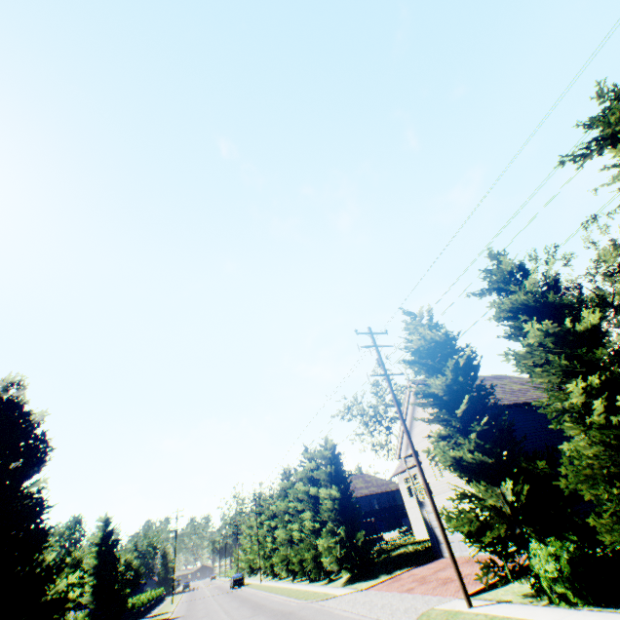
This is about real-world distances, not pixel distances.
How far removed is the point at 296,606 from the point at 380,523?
4324 cm

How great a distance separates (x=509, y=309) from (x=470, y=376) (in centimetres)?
490

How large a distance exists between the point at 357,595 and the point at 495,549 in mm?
10353

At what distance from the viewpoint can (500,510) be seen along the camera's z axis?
11687 mm

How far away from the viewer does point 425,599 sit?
13.8m

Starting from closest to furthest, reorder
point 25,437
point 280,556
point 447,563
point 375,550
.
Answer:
1. point 25,437
2. point 447,563
3. point 375,550
4. point 280,556

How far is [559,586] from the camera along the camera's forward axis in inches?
353

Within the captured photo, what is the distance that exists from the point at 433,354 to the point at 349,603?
1384 centimetres

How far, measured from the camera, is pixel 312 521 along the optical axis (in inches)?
1184

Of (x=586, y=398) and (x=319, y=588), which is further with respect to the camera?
(x=319, y=588)

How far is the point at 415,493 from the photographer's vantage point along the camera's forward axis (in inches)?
965

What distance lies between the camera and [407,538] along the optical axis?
1445 inches

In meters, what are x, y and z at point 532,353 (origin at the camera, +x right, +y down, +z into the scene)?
(7.32, 1.43, 10.23)

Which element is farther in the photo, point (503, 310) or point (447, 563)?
point (447, 563)

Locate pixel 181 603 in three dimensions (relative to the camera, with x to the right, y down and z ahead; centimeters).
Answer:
(-1729, 3980, 4216)

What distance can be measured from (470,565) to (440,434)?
384 inches

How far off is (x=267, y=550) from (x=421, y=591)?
43458 millimetres

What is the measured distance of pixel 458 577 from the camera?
11.3m

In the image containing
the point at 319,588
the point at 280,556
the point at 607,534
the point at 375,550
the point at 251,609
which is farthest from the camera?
the point at 280,556

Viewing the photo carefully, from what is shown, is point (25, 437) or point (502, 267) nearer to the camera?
point (502, 267)

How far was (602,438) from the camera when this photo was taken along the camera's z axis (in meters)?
8.33

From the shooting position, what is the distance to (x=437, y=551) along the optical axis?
2210cm

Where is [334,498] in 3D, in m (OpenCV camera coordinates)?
(2.11, 15.84, 26.12)
